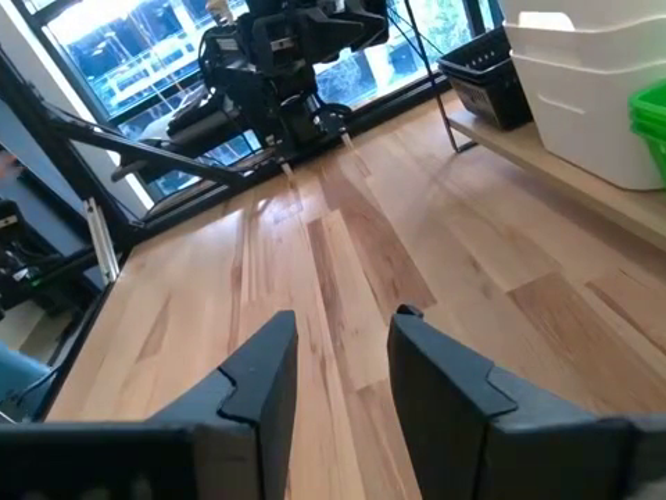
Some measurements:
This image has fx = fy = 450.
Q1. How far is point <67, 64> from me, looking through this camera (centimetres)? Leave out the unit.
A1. 302

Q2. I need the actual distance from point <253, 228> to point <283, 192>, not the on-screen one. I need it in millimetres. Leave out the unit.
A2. 90

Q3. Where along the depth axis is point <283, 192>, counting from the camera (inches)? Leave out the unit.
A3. 27

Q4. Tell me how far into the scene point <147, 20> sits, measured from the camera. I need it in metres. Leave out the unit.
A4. 2.95

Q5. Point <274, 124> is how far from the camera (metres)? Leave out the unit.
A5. 0.79

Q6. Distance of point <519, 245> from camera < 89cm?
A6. Yes

